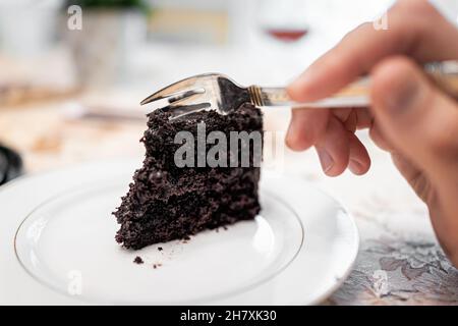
Input: Find the true width of the blurred vase located at (105,45). Give it in cm.
Output: 11
Input: Estimate how far from the lens the blurred vase located at (105,45) is. Give it in cm.
Output: 123
